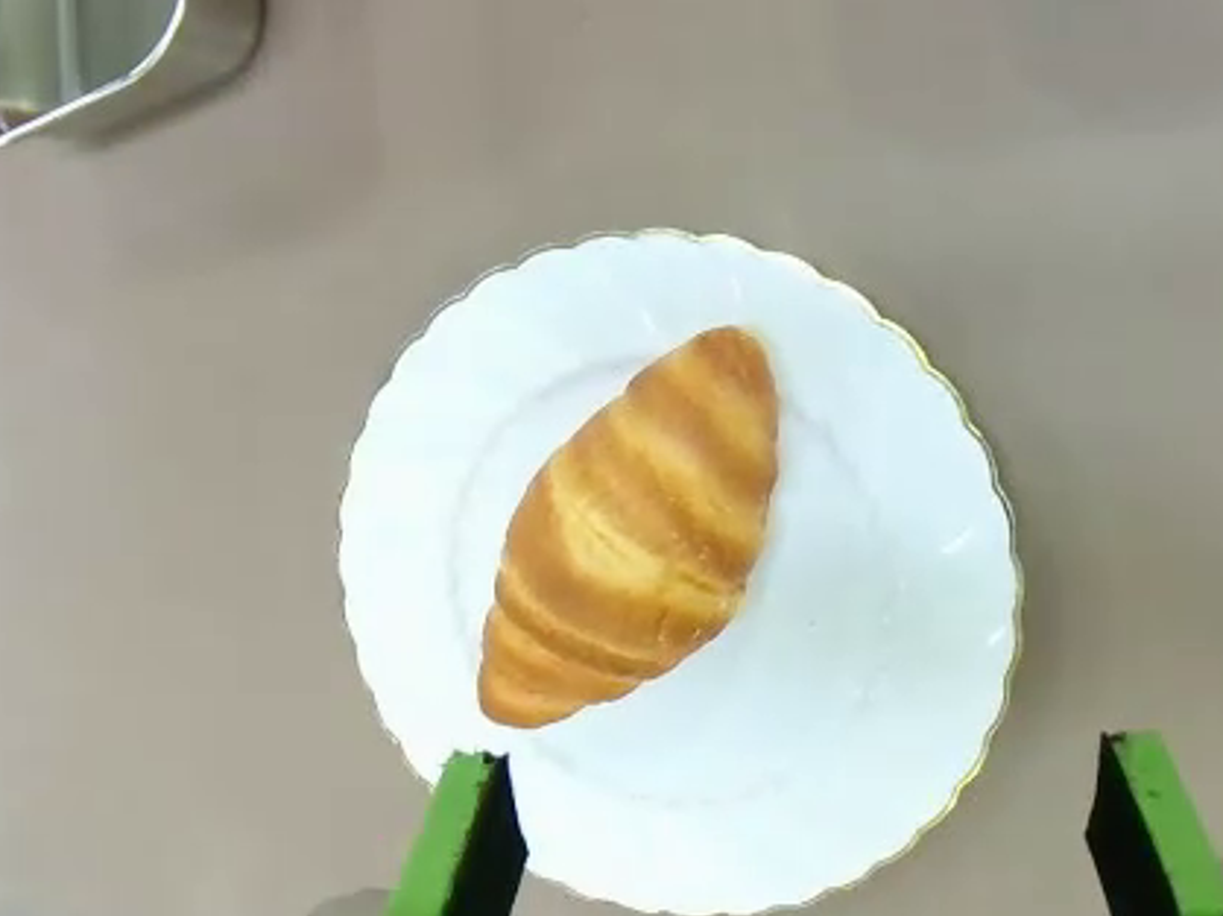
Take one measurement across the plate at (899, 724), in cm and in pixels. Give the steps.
Actual size ~ 22.2 cm
Edges: (417, 340), (951, 804)
Size in the image = sqrt((951 - 417)**2 + (804 - 340)**2) = 707 px
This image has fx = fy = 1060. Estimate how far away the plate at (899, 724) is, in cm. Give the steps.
Distance from the camera = focal length * actual size / size in the image = 1060 * 22.2 / 707 = 33.3 cm
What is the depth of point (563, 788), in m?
0.349
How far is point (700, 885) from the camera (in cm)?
33.9
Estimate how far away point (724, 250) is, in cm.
29.9
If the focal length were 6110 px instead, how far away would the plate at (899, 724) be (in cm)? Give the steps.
Distance from the camera = focal length * actual size / size in the image = 6110 * 22.2 / 707 = 191.9 cm
